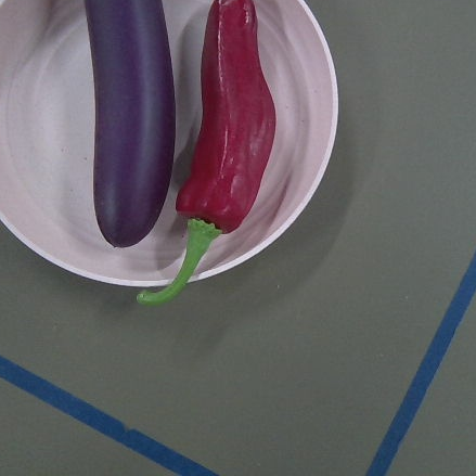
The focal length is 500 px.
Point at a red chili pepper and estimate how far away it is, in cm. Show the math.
Position in the image: (232, 118)
Edge pixels: (190, 277), (256, 15)
Apparent size = sqrt((256 - 190)**2 + (277 - 15)**2) = 270 px
Real size ~ 14.8 cm
Depth = focal length * real size / apparent size = 500 * 14.8 / 270 = 27.4 cm
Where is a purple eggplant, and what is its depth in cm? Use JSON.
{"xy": [127, 97], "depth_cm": 24.9}
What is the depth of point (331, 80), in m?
0.275
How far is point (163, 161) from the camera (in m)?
0.259
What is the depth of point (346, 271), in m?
0.292
